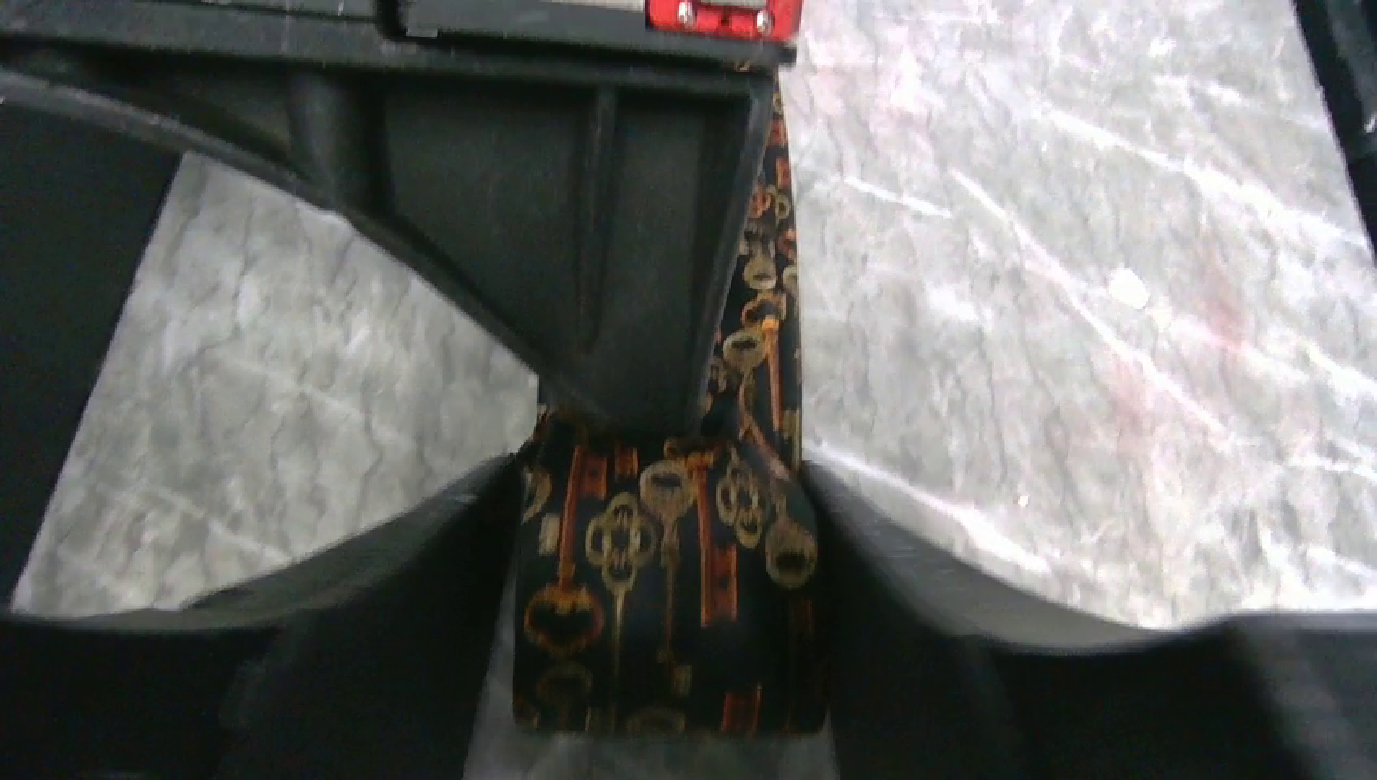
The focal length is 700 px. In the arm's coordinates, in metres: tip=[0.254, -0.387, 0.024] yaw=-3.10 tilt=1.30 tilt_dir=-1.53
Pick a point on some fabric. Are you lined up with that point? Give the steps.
Fabric: at (671, 608)
Going straight down, the gripper lands at: (657, 476)
Gap right in the picture ≈ 0.004 m
Gap up in the picture ≈ -0.030 m
Picture right, in the arm's axes = (cos(yaw), sin(yaw)) = (cos(-3.10), sin(-3.10)) = (-0.999, -0.042)
Picture up, in the arm's axes = (-sin(yaw), cos(yaw)) = (0.042, -0.999)
Move = gap right × picture right + gap up × picture up = 0.004 × (-0.999, -0.042) + (-0.030) × (0.042, -0.999) = (-0.005, 0.030) m
New position = tip + move = (0.254, -0.387) + (-0.005, 0.030) = (0.249, -0.357) m
Length of the move = √((-0.005)² + 0.030²) = 0.030 m
Lined up (within 0.02 m)? 0.030 ≥ 0.02, so no
